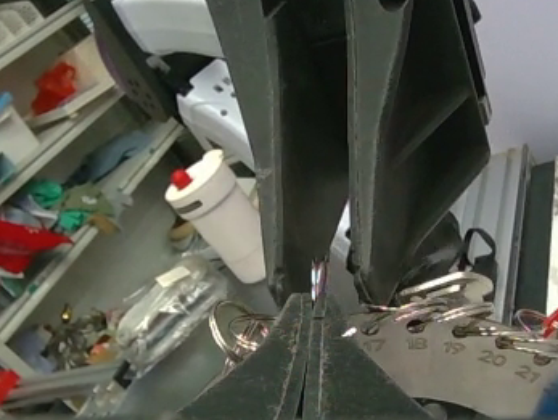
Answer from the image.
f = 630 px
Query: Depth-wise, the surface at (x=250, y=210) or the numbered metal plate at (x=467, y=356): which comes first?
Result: The numbered metal plate at (x=467, y=356).
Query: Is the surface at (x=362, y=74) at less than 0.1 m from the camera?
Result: Nope.
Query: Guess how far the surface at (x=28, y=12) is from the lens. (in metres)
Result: 2.529 m.
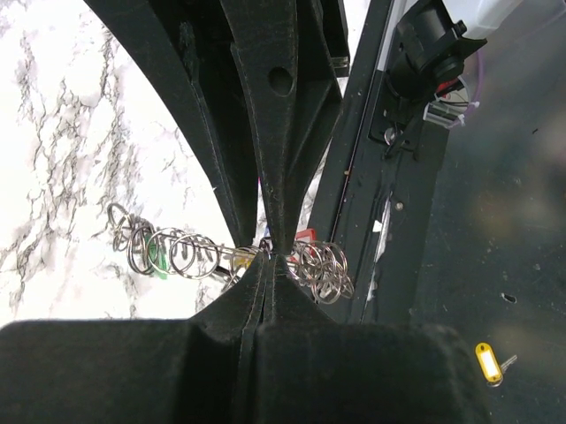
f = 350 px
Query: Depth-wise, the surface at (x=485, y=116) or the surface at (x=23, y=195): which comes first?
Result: The surface at (x=23, y=195).
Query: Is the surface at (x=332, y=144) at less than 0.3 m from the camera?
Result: Nope.
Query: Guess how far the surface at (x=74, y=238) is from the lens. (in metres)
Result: 0.407 m.
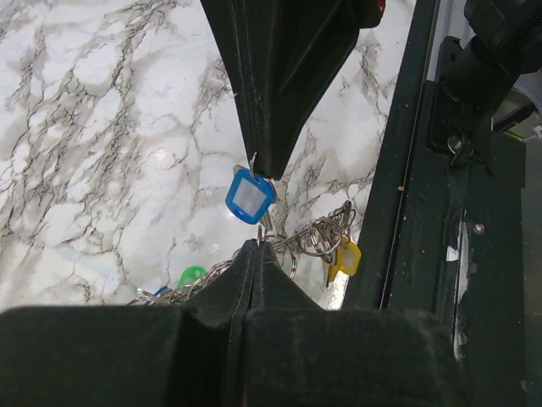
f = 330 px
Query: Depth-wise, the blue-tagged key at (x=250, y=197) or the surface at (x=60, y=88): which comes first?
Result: The blue-tagged key at (x=250, y=197).
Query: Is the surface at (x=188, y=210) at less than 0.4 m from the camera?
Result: Yep.
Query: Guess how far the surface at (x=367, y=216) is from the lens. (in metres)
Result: 0.330 m.
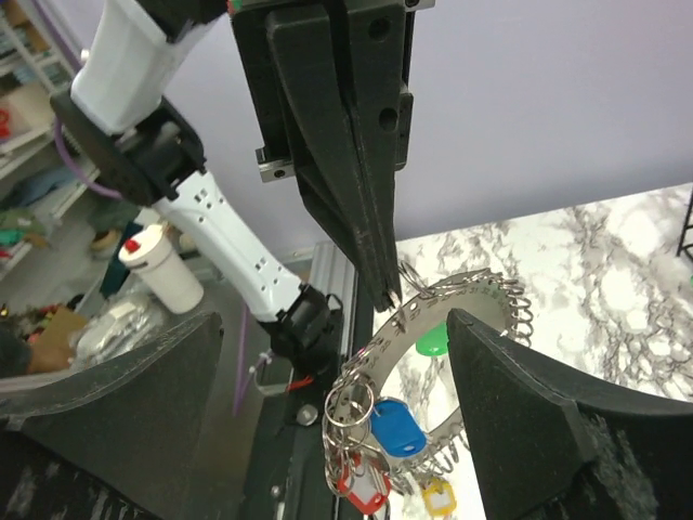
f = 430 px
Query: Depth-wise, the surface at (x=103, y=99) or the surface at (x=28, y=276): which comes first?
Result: The surface at (x=103, y=99).
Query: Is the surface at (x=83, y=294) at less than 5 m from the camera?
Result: Yep.
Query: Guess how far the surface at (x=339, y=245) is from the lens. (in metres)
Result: 0.213 m.
